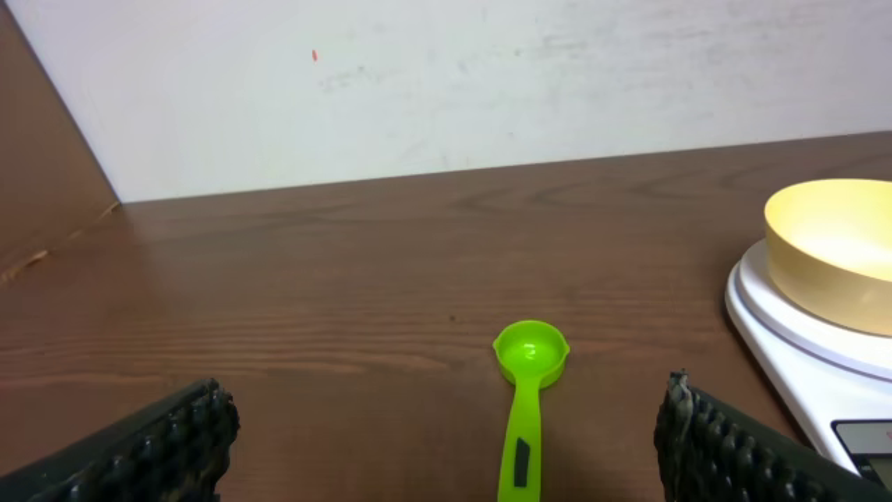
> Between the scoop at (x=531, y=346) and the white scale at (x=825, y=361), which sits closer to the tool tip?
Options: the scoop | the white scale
the scoop
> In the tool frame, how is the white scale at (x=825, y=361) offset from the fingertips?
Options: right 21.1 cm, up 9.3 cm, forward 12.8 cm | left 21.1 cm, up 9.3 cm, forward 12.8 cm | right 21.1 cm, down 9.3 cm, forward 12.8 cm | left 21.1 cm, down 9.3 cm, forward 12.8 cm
right 21.1 cm, down 9.3 cm, forward 12.8 cm
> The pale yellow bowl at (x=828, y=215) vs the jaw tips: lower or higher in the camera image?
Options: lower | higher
higher
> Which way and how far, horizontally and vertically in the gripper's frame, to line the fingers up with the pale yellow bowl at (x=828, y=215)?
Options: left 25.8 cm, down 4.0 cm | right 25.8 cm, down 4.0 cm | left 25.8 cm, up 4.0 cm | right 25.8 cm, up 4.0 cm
right 25.8 cm, down 4.0 cm
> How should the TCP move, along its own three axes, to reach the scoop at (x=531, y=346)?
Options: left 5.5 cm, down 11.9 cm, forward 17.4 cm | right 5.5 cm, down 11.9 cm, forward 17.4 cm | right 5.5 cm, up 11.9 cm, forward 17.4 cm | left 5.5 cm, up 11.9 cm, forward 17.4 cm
right 5.5 cm, down 11.9 cm, forward 17.4 cm
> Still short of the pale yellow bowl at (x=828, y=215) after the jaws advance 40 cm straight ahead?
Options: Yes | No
No
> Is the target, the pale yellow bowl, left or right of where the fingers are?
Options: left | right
right
